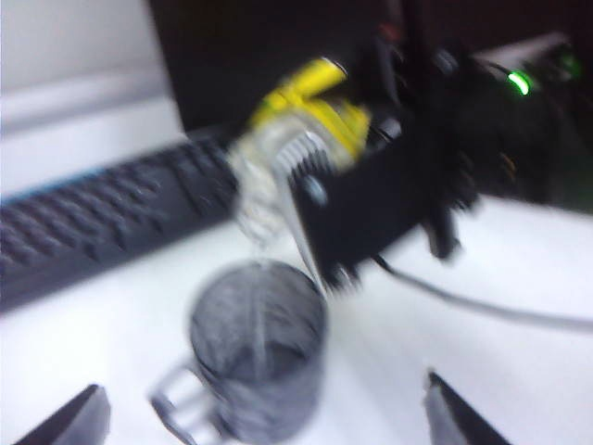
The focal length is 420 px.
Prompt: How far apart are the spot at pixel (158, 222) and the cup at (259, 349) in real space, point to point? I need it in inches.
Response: About 6.2 inches

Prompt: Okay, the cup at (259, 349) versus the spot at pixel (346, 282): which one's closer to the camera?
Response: The spot at pixel (346, 282)

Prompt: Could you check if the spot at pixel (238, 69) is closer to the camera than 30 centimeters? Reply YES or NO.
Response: NO

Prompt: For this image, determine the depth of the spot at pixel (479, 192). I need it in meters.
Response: About 0.202 meters

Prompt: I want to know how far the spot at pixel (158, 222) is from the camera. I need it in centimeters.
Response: About 39.3 centimeters

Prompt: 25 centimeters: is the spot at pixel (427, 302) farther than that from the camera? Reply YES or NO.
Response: YES

